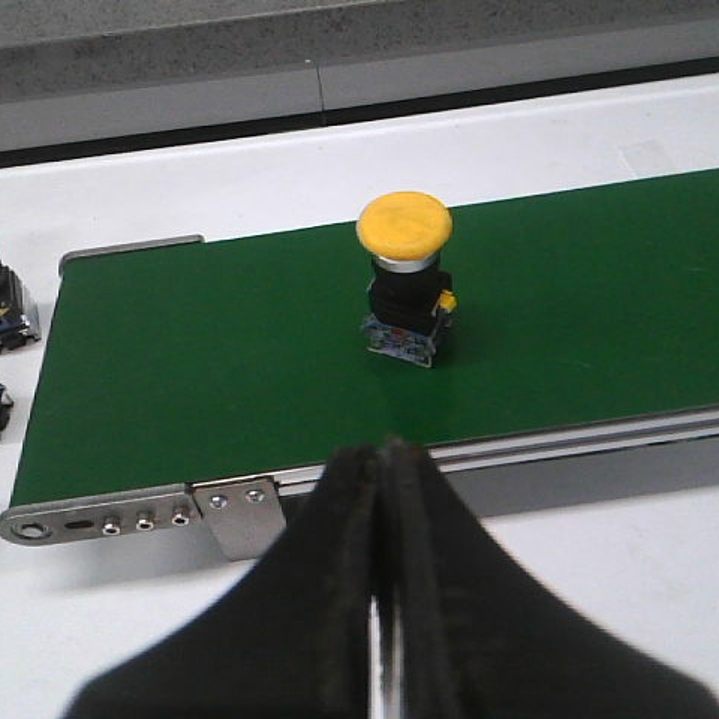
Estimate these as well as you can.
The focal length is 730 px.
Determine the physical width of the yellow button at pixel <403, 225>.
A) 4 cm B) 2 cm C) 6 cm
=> A
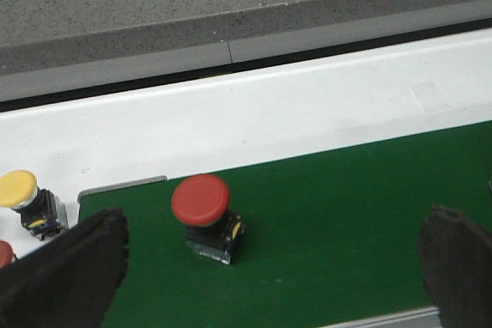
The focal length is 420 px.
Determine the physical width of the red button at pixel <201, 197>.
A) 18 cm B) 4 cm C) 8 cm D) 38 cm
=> B
